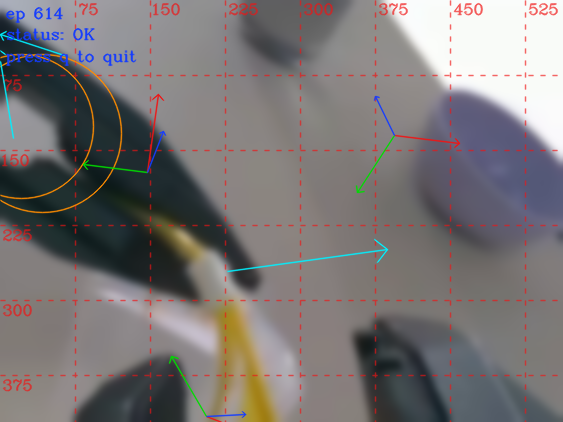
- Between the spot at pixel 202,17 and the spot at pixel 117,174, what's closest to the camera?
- the spot at pixel 117,174
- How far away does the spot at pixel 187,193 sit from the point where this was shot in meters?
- 0.149 m
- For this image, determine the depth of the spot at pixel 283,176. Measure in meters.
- 0.494 m
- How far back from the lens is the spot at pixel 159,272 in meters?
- 0.150 m
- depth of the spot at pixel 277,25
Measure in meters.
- 0.598 m
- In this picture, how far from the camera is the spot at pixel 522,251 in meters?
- 0.624 m
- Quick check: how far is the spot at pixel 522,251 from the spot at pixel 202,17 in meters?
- 0.316 m
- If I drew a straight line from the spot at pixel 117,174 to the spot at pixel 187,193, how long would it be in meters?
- 0.014 m
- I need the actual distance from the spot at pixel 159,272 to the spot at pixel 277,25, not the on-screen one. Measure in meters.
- 0.474 m
